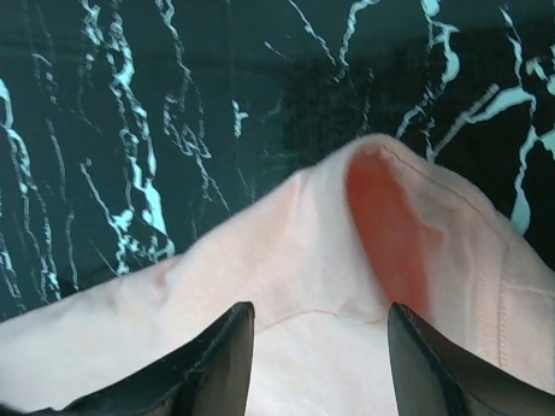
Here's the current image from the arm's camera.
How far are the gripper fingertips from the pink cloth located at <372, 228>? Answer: 0.050 m.
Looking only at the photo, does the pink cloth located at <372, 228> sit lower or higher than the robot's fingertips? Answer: Higher.
